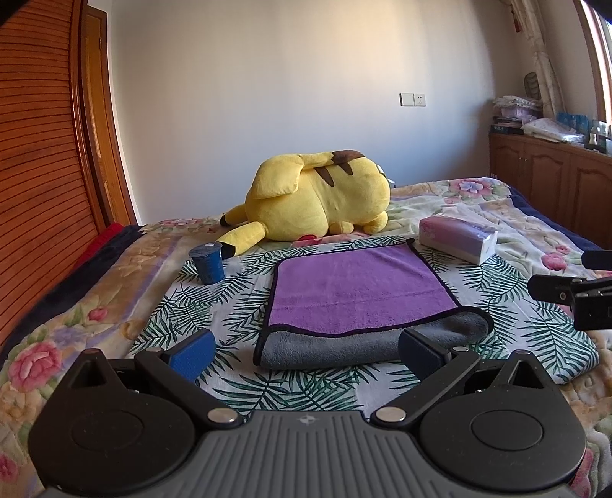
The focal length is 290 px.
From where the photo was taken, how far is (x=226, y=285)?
0.53m

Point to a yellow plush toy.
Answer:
(318, 199)

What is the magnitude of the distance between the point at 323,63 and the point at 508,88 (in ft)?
4.45

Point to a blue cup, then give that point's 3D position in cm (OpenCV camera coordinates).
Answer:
[207,262], at (-19.2, -0.5, 52.0)

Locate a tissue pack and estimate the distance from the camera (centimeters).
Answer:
(457, 238), 50.4 centimeters

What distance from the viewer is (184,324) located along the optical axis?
42.8 centimetres

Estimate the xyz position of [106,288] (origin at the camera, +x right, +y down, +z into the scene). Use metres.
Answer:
(-0.470, 0.054, 0.540)

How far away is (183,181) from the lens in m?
1.68

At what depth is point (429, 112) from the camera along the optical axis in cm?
151.6

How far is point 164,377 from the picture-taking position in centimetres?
7.4

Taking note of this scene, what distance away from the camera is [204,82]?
4.580 ft

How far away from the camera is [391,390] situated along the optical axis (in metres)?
0.28

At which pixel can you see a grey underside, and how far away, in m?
[344,346], 0.324 m

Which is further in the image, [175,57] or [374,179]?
[175,57]

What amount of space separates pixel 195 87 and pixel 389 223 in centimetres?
148.9

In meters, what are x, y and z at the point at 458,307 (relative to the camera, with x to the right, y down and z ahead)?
(0.203, 0.056, 0.347)

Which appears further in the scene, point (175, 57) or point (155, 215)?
point (155, 215)

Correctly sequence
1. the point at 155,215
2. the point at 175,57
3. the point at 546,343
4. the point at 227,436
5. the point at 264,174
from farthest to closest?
the point at 155,215, the point at 175,57, the point at 264,174, the point at 546,343, the point at 227,436

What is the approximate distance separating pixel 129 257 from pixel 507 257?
951 millimetres

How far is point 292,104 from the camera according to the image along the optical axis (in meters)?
1.50

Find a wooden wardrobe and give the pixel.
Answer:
(42, 184)

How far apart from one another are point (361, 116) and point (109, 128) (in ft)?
5.37
